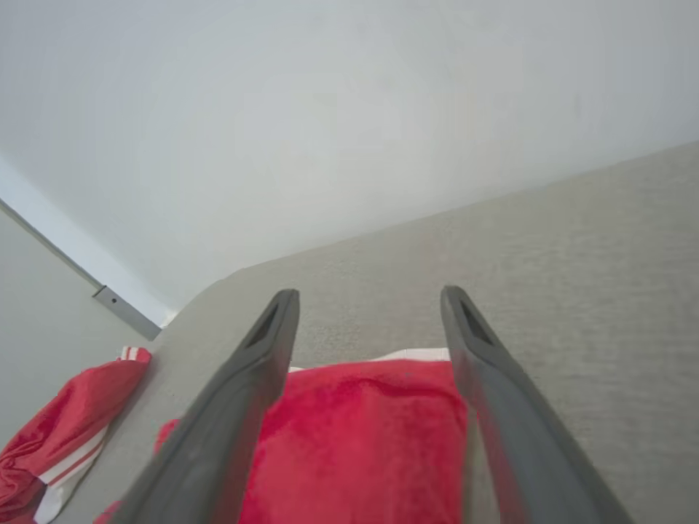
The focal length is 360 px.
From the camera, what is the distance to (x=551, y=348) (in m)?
0.16

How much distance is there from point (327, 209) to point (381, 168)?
0.430 ft

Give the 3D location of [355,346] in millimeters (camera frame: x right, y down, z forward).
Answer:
(5, 58, 246)

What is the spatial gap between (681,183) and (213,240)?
77.5 centimetres

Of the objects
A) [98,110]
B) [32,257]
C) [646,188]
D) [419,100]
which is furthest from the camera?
[32,257]

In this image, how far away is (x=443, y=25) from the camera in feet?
1.29

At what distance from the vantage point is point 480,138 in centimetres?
44.8

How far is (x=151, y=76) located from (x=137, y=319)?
0.73 m

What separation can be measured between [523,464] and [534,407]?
1.2 cm

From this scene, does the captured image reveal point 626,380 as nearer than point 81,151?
Yes

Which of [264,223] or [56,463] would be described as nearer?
[56,463]

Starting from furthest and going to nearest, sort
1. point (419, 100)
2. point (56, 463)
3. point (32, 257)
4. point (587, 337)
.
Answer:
point (32, 257), point (419, 100), point (56, 463), point (587, 337)

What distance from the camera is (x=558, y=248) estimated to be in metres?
0.21

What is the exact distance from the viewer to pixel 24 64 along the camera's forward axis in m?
0.66

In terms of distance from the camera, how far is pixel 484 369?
2.98 inches

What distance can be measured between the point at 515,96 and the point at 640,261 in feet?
1.01

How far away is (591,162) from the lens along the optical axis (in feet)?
1.33

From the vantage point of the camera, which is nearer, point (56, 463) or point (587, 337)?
point (587, 337)

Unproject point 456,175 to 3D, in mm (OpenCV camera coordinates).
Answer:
(149, -120, 489)

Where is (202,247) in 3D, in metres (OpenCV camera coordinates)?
(-0.323, -0.032, 0.833)

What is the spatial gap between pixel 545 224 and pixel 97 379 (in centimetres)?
43.5

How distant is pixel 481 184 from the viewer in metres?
0.48

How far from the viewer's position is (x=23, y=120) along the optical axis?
754mm
